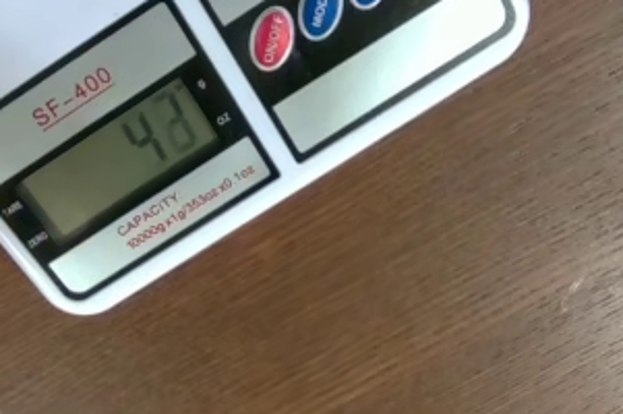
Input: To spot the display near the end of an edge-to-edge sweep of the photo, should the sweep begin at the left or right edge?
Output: Right
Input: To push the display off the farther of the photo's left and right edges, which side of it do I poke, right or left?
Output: Left
